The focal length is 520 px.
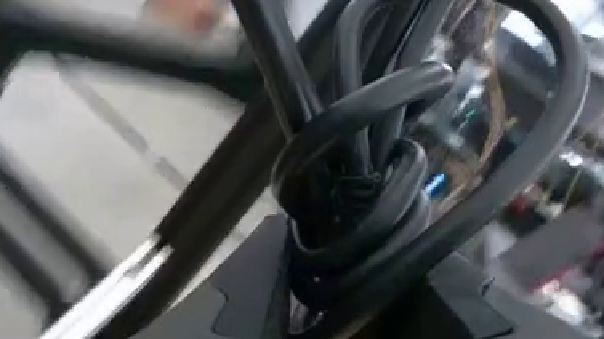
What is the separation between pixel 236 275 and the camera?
0.074 m

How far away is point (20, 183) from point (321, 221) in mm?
440

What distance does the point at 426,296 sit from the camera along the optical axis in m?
0.077

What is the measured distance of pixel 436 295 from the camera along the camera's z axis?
0.074m

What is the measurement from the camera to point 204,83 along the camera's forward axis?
43.5 centimetres

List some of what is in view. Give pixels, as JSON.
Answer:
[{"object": "black cable", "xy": [370, 175]}]

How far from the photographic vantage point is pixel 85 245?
0.441 m

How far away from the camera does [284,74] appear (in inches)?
3.42

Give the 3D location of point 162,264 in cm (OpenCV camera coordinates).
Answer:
(-9.5, 6.4, 34.7)

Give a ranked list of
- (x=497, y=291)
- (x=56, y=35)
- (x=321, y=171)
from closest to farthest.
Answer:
(x=497, y=291) → (x=321, y=171) → (x=56, y=35)

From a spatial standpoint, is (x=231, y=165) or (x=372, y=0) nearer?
(x=372, y=0)

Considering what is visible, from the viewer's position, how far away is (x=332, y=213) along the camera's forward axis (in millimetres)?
95

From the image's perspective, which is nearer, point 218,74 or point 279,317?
point 279,317

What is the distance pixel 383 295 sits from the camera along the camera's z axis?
0.086 meters

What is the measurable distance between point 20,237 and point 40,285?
5.2 centimetres

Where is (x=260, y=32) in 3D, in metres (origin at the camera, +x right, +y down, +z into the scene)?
(-0.007, -0.023, 0.084)
